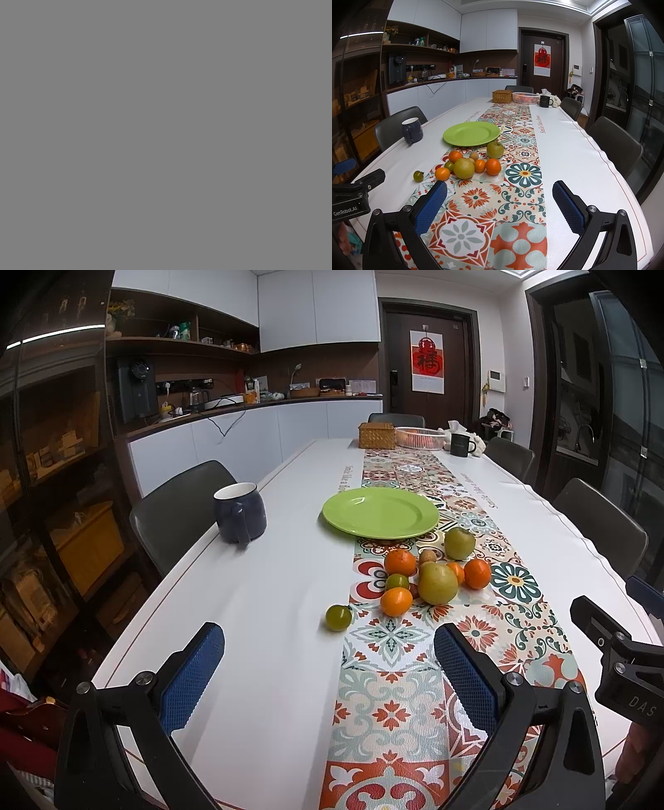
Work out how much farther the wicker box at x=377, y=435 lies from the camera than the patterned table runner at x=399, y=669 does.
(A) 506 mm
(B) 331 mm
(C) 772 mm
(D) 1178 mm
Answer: (C) 772 mm
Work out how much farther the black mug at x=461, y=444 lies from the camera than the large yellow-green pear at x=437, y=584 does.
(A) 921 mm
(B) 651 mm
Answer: (B) 651 mm
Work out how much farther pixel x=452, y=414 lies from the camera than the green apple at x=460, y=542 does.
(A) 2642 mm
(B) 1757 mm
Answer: (B) 1757 mm
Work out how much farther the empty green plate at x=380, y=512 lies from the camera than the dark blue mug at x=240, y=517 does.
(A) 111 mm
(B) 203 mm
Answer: (A) 111 mm
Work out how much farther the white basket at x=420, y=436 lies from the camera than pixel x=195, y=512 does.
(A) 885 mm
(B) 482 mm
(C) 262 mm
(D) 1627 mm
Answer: (B) 482 mm
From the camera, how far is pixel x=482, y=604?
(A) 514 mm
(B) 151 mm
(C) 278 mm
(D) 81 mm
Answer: (C) 278 mm
